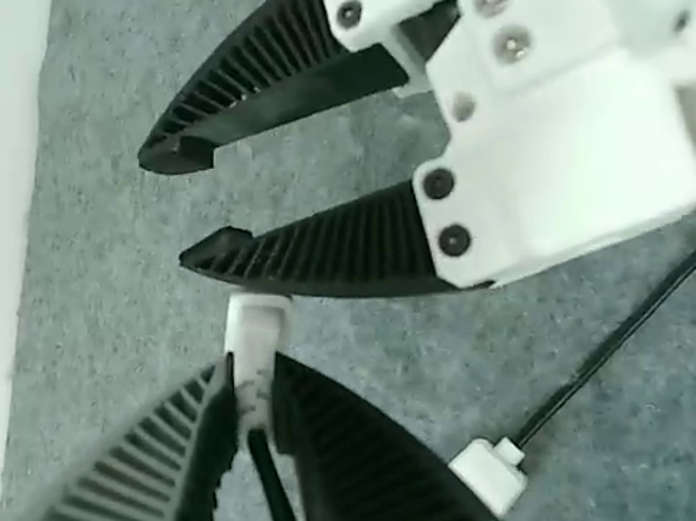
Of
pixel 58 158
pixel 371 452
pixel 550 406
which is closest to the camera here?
pixel 371 452

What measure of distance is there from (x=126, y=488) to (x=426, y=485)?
4.1 cm

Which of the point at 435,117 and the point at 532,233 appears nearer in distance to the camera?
the point at 532,233

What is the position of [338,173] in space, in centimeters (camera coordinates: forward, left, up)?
(36.4, 0.5, 4.8)

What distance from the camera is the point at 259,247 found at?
139 mm

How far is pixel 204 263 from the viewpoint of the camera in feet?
0.48

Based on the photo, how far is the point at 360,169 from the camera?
0.35 meters

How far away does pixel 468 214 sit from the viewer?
0.11 m

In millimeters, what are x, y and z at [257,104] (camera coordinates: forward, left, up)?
(155, 22, 37)

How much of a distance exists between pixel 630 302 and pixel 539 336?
40 mm

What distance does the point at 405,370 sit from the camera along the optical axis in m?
0.33

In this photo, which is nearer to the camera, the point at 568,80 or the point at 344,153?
the point at 568,80

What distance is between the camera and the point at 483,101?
11.2 centimetres

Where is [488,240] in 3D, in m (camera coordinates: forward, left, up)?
(0.111, -0.023, 0.003)

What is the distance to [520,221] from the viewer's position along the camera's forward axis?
0.11 m

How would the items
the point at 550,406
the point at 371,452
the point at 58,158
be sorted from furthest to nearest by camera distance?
1. the point at 58,158
2. the point at 550,406
3. the point at 371,452

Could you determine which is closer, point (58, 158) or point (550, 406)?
point (550, 406)

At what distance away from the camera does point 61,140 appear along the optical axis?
0.51 metres

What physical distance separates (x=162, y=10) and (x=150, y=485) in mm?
441

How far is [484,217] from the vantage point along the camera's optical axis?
0.365 feet

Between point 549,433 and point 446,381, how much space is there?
51 mm

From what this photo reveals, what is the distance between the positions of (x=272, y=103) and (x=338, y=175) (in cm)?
20.9

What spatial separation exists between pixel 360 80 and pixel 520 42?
0.165ft
